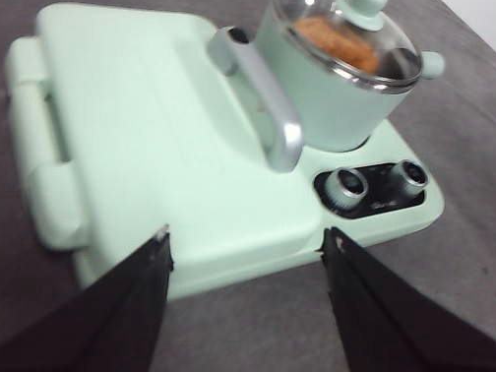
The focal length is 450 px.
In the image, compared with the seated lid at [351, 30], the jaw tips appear lower.
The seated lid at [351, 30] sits 342 mm from the gripper's fingertips.
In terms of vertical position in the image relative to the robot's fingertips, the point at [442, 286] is further down.
